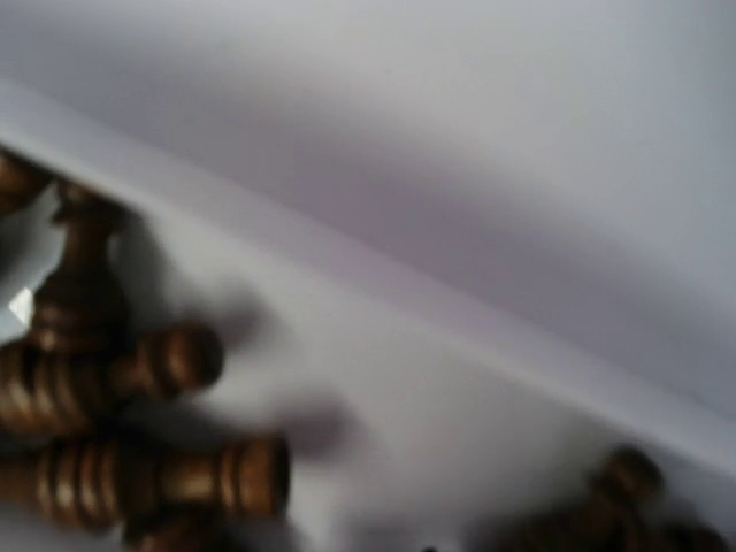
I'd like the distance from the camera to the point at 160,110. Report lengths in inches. Its depth is about 3.4 inches.
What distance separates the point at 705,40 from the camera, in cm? Depth: 8.2 centimeters.
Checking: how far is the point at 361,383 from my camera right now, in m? The point at 361,383 sits about 0.094 meters away.
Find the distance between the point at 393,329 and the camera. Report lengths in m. 0.092 meters from the camera.
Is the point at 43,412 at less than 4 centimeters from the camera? no
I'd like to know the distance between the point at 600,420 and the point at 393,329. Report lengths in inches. roughly 1.6 inches
